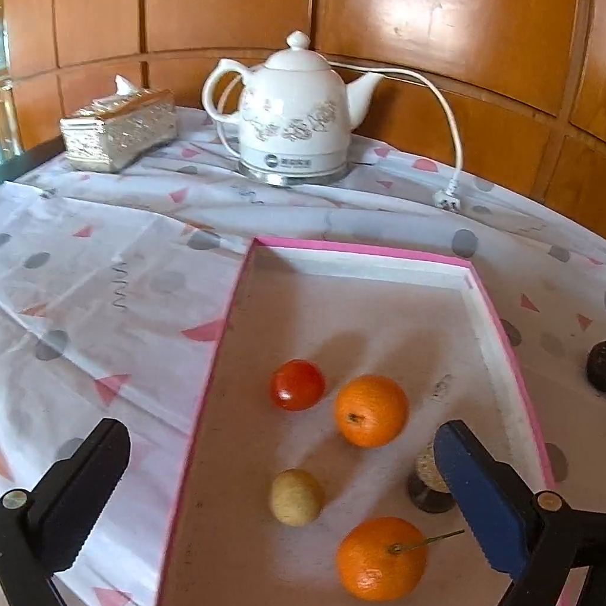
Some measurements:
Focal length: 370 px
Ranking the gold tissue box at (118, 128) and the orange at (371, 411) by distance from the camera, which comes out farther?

The gold tissue box

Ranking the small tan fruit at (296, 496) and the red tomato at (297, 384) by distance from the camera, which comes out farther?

The red tomato

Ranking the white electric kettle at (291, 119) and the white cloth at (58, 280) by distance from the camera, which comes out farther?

The white electric kettle

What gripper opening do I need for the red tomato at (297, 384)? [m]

About 0.031 m

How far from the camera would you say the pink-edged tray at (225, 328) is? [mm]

About 219 mm

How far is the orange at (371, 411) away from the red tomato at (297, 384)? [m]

About 0.044 m

